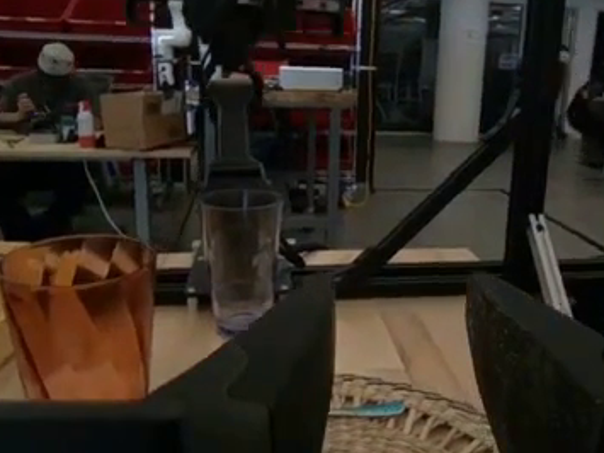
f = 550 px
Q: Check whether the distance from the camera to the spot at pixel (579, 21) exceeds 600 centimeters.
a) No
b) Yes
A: a)
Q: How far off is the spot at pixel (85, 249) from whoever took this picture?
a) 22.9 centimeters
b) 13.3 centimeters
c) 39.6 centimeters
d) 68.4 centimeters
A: c)
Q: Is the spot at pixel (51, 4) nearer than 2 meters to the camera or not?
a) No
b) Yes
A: a)
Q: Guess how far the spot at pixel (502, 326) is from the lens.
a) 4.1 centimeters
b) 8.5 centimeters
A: b)
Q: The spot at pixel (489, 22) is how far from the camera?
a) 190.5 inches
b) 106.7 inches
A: a)
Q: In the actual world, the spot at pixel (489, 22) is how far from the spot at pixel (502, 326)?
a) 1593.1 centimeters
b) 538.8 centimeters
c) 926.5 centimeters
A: b)
